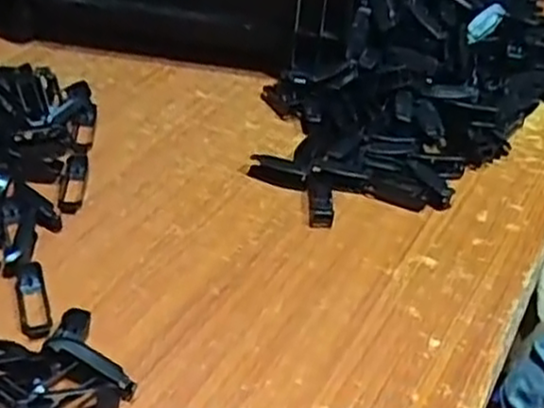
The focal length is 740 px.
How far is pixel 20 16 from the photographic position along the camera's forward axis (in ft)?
2.286

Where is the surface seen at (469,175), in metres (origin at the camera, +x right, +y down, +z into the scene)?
(0.158, -0.023, 0.592)

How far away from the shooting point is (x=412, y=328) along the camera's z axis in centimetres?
46.6

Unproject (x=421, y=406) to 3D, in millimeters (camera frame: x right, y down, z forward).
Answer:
(87, 118, 423)

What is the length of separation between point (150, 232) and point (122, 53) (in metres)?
0.255

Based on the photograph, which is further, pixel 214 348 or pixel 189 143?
pixel 189 143

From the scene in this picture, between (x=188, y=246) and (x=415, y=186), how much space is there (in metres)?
0.177

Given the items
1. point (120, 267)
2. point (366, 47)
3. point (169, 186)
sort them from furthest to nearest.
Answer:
point (366, 47)
point (169, 186)
point (120, 267)

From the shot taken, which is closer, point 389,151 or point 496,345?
point 496,345

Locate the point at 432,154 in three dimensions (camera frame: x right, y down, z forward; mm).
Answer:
(128, -39, 593)

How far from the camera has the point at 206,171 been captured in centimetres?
58.0

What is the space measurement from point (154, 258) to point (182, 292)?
0.037m

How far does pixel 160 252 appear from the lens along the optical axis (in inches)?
20.00

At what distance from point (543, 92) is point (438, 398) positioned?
14.98 inches

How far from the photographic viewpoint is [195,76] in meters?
0.698

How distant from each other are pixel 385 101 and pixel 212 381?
300 mm

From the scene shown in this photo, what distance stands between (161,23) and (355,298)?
1.109ft

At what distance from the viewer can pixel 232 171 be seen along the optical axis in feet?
1.911

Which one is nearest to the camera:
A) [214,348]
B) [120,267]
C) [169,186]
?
[214,348]

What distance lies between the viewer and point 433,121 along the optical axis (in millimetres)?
607

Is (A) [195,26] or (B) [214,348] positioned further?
(A) [195,26]

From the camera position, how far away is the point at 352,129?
604 millimetres

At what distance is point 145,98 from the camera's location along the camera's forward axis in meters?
0.657
